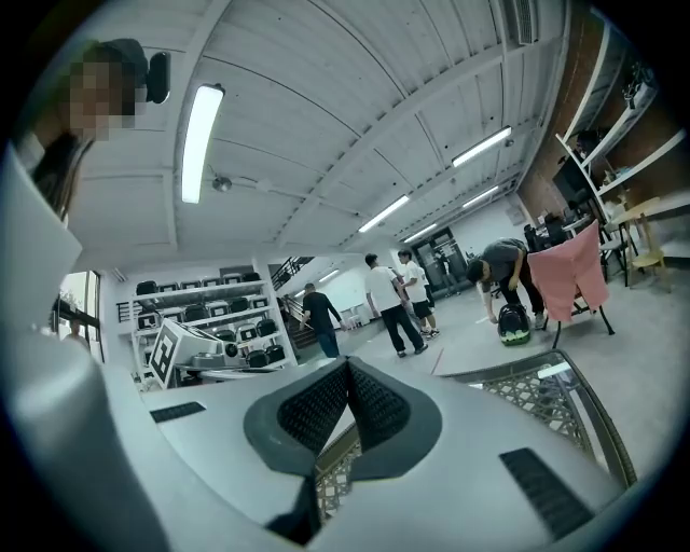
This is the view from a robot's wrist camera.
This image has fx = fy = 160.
Does point (319, 253) fall at a range of less than 9.2 feet from the camera? no
Point (261, 284) vs point (291, 252): is the first one farther from the camera? no
What is the distance between point (291, 252) and point (464, 207), measured point to point? A rough figure will do. About 17 feet apart.
what depth is point (321, 188) at
A rough figure will do. 7 feet, roughly.
which one closer to camera, point (464, 207) or point (262, 232)? Point (262, 232).
How far apart, point to point, are point (321, 188) and point (262, 232)? A rough figure will do. Looks like 5 feet.
In this picture, how far from the camera is point (329, 222)? A rough figure will do. 11 feet from the camera.
